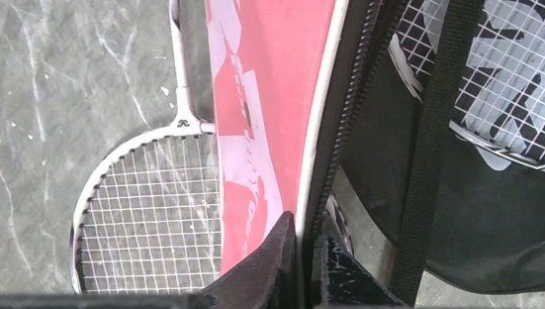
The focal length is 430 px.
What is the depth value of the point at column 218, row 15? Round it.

Approximately 27 centimetres.

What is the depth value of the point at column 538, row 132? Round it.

Approximately 24 centimetres.

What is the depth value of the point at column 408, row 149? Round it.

Approximately 25 centimetres.

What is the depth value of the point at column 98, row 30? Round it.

Approximately 31 centimetres.

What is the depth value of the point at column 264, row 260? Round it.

Approximately 10 centimetres.

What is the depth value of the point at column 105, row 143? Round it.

Approximately 32 centimetres.

